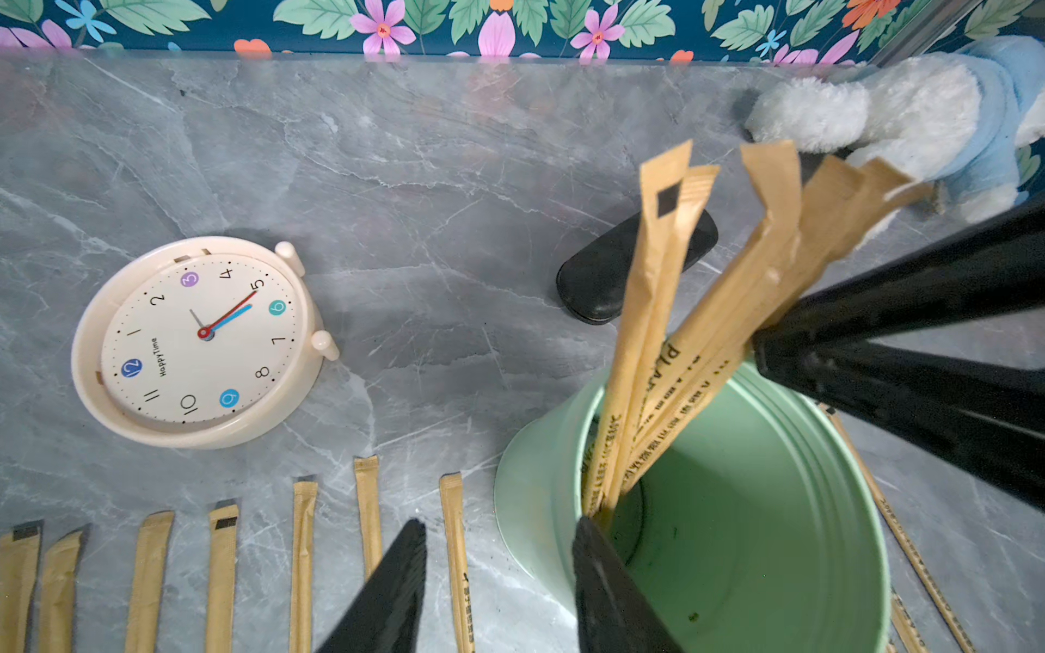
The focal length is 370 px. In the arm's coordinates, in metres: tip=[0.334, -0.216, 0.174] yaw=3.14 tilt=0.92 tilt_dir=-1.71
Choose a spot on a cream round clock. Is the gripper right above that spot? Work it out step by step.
Cream round clock: at (201, 343)
Where the gripper would land: (464, 520)
Error right in the image ≈ -0.165 m
Error up in the image ≈ 0.093 m
Image right, in the arm's axes = (cos(yaw), sin(yaw)) = (cos(3.14), sin(3.14)) = (-1.000, 0.002)
Image up, in the arm's axes = (-sin(yaw), cos(yaw)) = (-0.002, -1.000)
Move = error right · image right + error up · image up = -0.165 · (-1.000, 0.002) + 0.093 · (-0.002, -1.000) = (0.165, -0.093) m
Target = tip + move = (0.334, -0.216) + (0.165, -0.093) = (0.499, -0.309) m
Length of the move = √(0.165² + (-0.093)²) = 0.189 m
Lined up (within 0.02 m)? 0.189 ≥ 0.02, so no
